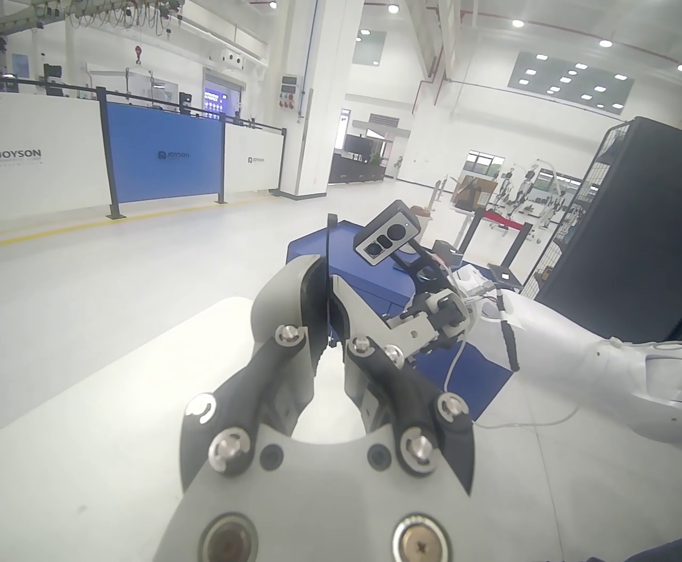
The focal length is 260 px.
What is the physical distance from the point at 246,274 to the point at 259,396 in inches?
83.04

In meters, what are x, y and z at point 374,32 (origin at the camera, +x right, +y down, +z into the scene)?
(0.984, -5.726, 5.547)

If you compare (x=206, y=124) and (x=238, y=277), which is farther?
(x=206, y=124)

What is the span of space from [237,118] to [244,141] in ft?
0.944

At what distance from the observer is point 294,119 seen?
4027mm

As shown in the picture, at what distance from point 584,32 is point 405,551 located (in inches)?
275.85

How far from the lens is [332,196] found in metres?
5.168

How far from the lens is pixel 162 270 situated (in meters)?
1.901

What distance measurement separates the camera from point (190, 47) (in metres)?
4.090

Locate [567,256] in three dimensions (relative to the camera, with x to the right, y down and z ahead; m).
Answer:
(1.438, -0.147, 1.483)

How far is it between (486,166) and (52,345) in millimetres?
7342

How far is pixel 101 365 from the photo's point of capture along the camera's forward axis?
112.9 centimetres

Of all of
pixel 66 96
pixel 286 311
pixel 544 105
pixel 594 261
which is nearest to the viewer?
pixel 286 311

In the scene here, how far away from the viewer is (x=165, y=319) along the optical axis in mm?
1464

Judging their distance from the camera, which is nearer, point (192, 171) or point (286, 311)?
point (286, 311)

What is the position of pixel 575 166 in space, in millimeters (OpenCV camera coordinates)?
(5037, -2370, 4918)

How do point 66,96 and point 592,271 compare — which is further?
point 66,96

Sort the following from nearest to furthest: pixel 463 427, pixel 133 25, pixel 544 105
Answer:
pixel 463 427, pixel 133 25, pixel 544 105

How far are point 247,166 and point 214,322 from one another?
3831 mm

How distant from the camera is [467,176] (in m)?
2.692

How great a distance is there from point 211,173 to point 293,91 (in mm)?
1906

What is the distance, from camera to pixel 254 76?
4.786 m

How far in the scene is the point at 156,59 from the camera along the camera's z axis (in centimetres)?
387.2
